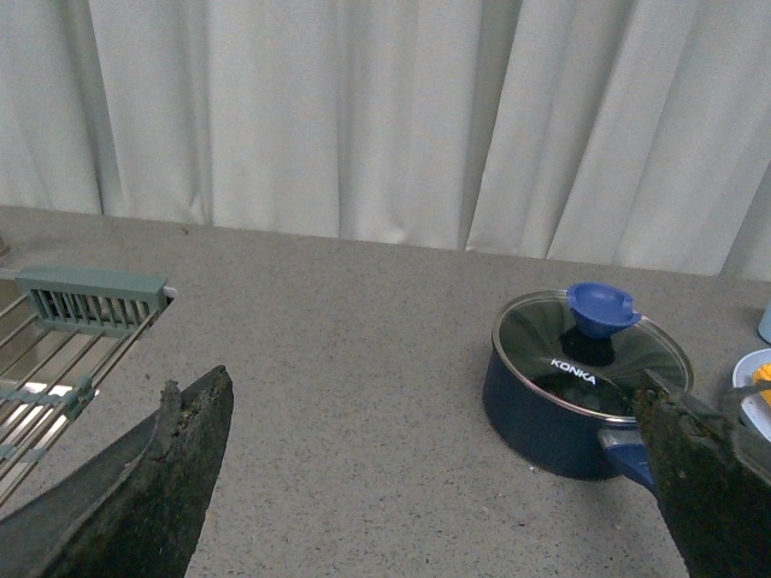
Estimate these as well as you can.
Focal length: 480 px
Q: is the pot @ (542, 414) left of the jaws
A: no
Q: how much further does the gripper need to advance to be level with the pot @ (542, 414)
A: about 8.0 inches
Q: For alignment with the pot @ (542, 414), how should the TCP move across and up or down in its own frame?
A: right: 4.5 inches; down: 8.0 inches
